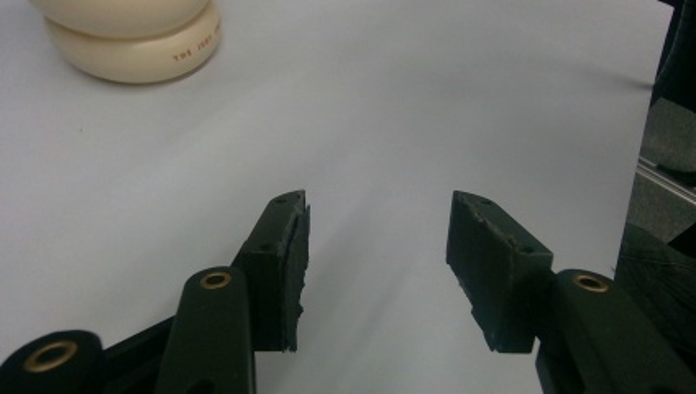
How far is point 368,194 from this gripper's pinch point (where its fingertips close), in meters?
0.102

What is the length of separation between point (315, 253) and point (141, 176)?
4.16 inches

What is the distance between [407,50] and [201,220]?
0.215 meters

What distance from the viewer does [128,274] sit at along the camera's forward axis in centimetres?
16.8

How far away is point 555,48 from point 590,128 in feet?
0.336

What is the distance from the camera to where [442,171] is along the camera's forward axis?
233 mm

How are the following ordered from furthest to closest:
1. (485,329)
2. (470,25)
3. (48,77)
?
(470,25), (48,77), (485,329)

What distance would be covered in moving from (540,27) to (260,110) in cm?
29.8

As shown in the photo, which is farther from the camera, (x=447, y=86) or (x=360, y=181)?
(x=447, y=86)

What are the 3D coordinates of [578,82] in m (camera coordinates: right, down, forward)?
(0.204, -0.101, 0.313)

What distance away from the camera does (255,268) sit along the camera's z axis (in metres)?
0.073

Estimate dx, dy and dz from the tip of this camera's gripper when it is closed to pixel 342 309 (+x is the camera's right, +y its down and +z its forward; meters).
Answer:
(-0.013, 0.048, 0.063)

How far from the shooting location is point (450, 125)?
0.257 m

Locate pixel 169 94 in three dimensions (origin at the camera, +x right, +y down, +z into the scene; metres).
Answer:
(-0.116, -0.067, 0.230)

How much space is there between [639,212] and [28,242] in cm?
123.5

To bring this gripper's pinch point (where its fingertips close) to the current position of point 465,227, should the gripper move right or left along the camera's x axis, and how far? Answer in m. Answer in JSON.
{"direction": "right", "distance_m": 0.020}

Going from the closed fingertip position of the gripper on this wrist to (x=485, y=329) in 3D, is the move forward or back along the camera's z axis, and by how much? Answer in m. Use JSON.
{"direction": "back", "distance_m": 0.034}

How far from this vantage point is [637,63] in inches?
13.62

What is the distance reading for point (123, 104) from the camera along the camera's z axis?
0.722ft

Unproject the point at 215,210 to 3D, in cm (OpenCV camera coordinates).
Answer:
(-7.2, 0.7, 19.3)

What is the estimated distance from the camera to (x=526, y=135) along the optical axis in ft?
0.869

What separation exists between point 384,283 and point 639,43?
0.393 m

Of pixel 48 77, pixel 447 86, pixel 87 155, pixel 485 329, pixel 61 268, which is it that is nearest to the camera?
pixel 485 329

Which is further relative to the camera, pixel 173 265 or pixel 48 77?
pixel 48 77

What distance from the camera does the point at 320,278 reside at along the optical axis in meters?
0.183

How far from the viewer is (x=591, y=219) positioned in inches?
9.17

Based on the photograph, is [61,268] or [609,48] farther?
[609,48]
